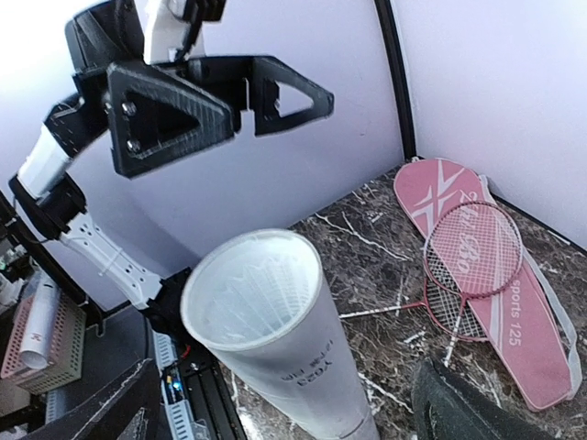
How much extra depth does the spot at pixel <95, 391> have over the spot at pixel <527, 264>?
8.6 cm
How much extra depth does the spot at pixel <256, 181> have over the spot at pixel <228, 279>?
59.5 cm
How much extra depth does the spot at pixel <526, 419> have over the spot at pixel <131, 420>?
21.5 cm
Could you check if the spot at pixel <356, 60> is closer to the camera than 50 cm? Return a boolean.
False
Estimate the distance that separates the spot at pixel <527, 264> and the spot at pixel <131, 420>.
62.8 cm
